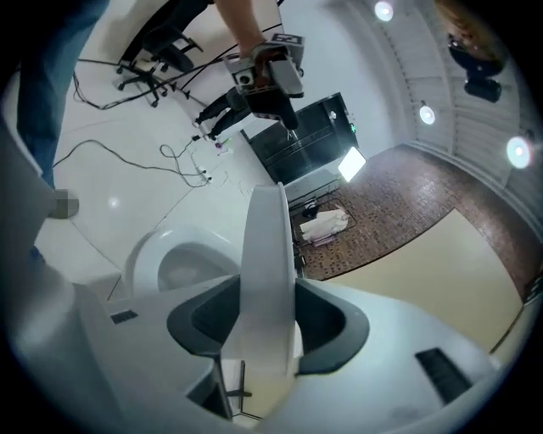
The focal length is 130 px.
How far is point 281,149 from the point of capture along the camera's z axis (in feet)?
12.45

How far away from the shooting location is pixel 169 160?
32.81 inches

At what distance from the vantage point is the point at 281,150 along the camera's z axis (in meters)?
3.81

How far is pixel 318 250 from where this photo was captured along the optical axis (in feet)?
8.46

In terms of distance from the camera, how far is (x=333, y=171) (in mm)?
4081

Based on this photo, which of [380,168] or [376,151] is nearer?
[380,168]

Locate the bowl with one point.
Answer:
(182, 264)

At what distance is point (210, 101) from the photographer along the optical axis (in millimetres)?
1747

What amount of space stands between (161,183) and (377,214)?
3.46 meters

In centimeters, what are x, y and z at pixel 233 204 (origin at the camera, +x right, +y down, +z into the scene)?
(-40.3, -12.7, 148.5)

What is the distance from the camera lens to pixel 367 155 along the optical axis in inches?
142.07

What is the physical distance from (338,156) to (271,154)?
7.456 ft

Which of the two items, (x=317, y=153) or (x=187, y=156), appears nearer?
(x=187, y=156)

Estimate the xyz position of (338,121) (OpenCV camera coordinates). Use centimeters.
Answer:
(218.3, -288.4, 311.7)

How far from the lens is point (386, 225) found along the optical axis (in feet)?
6.55

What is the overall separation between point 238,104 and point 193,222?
131.4 cm

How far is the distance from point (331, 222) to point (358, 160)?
1.52 m

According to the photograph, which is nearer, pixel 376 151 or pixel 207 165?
pixel 207 165
